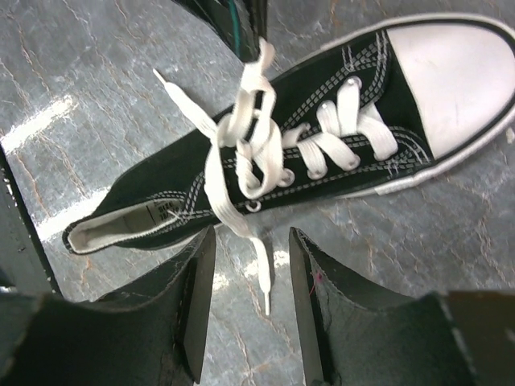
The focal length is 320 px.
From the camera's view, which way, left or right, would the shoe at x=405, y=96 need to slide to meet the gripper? left
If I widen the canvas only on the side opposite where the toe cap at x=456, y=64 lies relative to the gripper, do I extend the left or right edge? left
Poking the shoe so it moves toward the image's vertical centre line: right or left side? right
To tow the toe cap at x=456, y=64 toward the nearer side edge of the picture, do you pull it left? no
